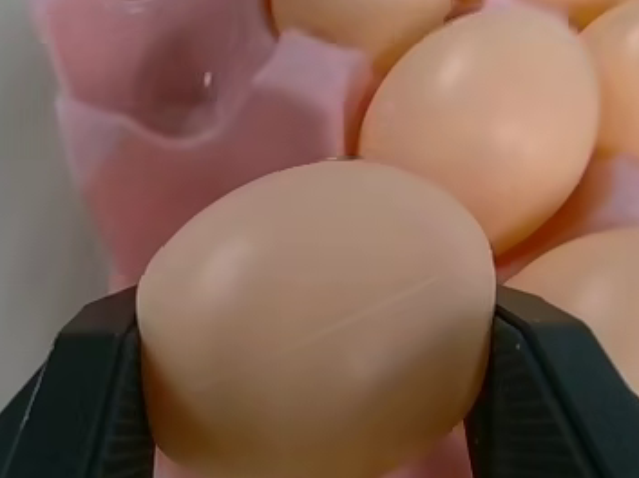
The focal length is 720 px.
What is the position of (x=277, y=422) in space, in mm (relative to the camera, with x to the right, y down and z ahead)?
(-5, 20, 76)

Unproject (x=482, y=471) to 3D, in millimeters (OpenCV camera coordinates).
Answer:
(19, 27, 85)

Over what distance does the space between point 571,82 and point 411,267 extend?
0.180ft

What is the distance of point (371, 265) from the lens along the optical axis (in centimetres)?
7.9

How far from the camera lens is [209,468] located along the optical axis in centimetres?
8.1

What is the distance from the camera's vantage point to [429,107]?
11.2 cm

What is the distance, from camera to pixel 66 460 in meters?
0.06

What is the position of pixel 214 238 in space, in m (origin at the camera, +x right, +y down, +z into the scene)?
(-0.012, 0.000, 0.082)

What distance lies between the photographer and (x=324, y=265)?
0.08 metres

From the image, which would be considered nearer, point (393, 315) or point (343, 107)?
point (393, 315)

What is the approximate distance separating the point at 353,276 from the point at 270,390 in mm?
15

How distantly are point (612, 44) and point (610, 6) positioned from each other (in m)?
0.02

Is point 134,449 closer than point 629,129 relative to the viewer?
Yes

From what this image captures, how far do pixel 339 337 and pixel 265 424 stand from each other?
0.041 ft

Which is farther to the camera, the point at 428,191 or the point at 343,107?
the point at 343,107

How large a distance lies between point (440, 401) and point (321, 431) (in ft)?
0.05

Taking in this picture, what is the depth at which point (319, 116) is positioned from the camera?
0.408 feet

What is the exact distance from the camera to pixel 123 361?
0.07 metres

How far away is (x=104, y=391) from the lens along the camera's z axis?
0.222 ft

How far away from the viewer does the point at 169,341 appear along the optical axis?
77mm

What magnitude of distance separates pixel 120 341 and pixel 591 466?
4.7 centimetres
